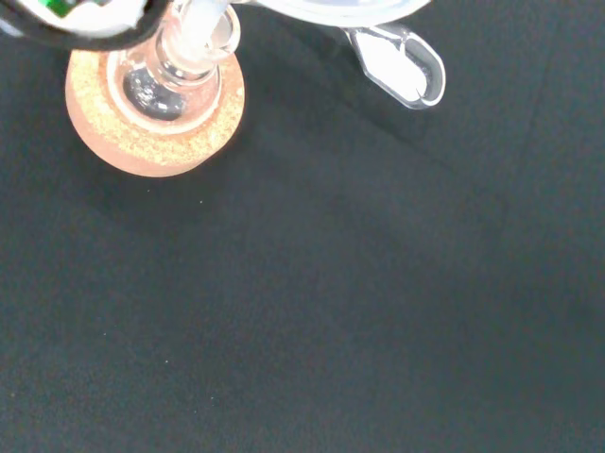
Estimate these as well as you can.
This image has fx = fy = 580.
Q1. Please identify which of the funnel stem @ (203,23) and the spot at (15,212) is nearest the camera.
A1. the funnel stem @ (203,23)

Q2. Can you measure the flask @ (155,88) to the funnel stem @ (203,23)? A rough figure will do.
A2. 6 centimeters

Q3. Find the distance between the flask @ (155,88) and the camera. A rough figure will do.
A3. 26 centimeters

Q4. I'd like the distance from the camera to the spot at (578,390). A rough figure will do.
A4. 41 centimeters

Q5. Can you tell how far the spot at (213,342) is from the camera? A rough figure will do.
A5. 29 centimeters

